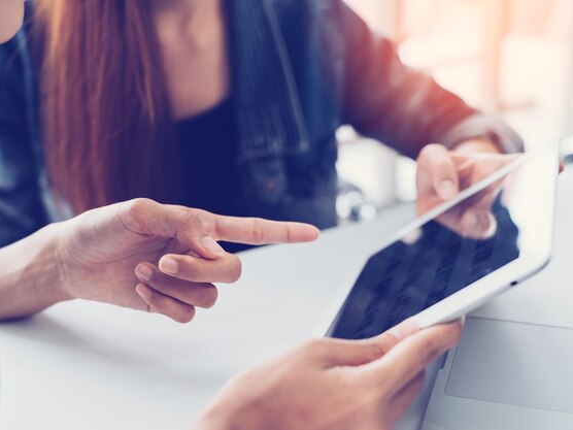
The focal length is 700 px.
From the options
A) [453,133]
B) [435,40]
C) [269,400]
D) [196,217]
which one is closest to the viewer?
[269,400]

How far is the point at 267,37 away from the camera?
1.02m

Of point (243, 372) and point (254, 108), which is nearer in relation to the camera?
point (243, 372)

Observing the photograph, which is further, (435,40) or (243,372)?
(435,40)

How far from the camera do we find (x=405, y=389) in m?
0.48

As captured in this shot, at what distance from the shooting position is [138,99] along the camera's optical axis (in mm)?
889

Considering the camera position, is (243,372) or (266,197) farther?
(266,197)

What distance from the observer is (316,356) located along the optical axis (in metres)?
0.47

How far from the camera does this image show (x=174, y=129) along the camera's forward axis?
940 millimetres

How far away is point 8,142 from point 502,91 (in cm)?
211

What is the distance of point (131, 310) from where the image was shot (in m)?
0.70

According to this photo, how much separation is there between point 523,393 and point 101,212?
1.19 ft

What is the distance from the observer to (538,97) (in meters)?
2.70

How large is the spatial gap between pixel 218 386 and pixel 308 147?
1.84 feet

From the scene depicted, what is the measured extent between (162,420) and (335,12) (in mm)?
713

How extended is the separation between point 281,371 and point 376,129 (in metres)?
0.68

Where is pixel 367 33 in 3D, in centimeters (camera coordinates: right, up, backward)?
(12, 28, -108)

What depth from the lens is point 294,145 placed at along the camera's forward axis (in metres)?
1.07

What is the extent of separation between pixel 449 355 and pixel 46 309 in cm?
40

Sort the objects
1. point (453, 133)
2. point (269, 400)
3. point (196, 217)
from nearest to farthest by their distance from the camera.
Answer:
point (269, 400), point (196, 217), point (453, 133)

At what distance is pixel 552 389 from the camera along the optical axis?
0.53 metres

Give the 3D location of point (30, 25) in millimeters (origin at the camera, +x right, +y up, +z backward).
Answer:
(-324, 240, -879)

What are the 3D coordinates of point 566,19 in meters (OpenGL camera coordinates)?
(1.05, 0.74, -2.66)
